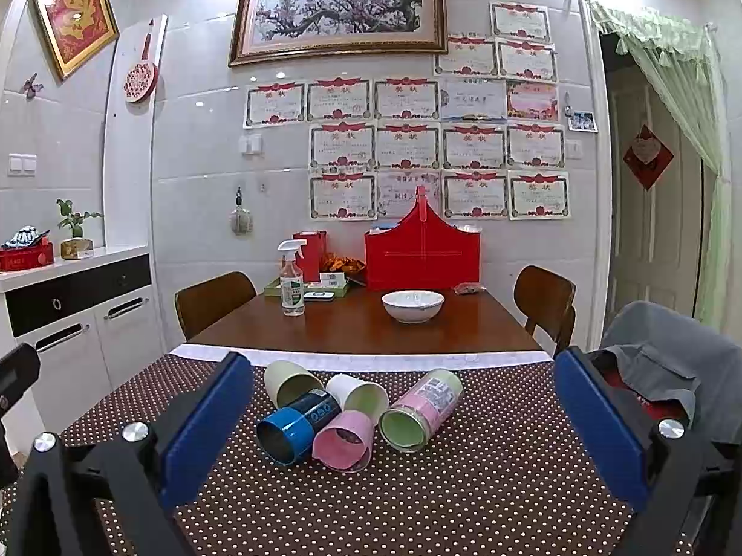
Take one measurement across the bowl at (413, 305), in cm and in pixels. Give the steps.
Real span: about 15.2 cm
Edge pixels: (384, 307), (441, 307)
Apparent span = 441 - 384 = 57 px
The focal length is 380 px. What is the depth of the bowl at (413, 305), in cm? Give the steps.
Depth = focal length * real span / apparent span = 380 * 15.2 / 57 = 101.3 cm
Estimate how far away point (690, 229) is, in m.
1.744
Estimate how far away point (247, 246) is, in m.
1.557
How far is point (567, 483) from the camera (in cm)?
34.7
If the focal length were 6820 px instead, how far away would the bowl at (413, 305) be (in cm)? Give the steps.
Depth = focal length * real span / apparent span = 6820 * 15.2 / 57 = 1818.7 cm
